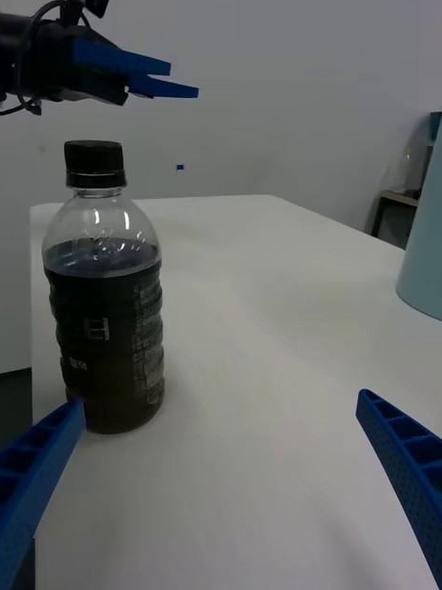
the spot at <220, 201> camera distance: 35.6 inches
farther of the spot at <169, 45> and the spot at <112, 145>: the spot at <169, 45>
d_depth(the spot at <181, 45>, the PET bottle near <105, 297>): 40.9 inches
